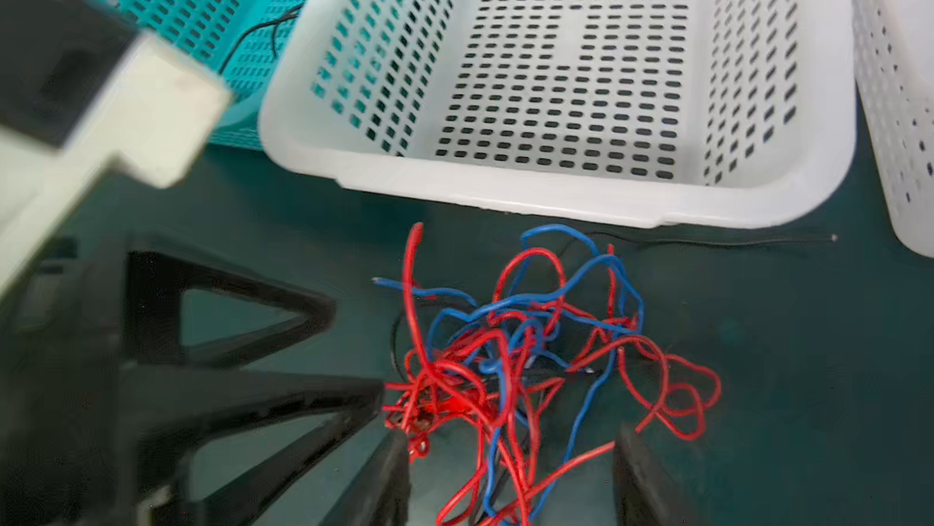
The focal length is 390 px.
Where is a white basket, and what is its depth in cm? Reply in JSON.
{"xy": [586, 53], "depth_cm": 29.5}
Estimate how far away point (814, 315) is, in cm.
20.8
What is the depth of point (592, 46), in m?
0.299
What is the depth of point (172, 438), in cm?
9.3
